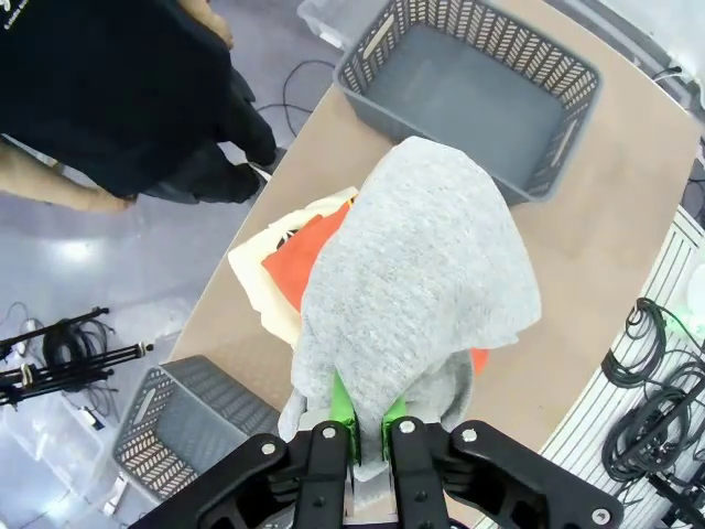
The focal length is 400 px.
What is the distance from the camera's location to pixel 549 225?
54.1 centimetres

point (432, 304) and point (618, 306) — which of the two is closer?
point (432, 304)

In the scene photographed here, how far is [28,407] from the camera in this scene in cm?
165.7

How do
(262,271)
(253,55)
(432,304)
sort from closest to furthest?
(432,304) < (262,271) < (253,55)

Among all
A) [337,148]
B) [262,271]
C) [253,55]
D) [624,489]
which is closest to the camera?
[262,271]

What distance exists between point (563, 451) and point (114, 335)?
1.791 meters

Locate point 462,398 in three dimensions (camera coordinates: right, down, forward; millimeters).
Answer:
(47, 56, 157)

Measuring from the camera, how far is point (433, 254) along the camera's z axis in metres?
0.134

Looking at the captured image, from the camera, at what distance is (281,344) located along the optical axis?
0.594 m

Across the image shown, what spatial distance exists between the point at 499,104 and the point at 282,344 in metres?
0.495

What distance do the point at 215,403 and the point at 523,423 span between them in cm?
46.1

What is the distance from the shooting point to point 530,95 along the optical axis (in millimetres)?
538

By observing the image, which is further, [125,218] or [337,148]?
[125,218]

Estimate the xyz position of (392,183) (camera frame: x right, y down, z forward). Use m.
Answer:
(0.015, -0.029, 0.139)

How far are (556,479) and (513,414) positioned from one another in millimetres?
548

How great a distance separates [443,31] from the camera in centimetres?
55.0

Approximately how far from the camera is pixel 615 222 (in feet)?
1.727

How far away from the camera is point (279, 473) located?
0.315 ft

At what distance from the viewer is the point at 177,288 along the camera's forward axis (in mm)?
1552

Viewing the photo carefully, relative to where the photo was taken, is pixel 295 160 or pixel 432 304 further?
pixel 295 160

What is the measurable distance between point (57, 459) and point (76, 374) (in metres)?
0.786

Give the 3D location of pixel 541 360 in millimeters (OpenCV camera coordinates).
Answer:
(290, 144, 545)

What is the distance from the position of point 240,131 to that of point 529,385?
33.98 inches
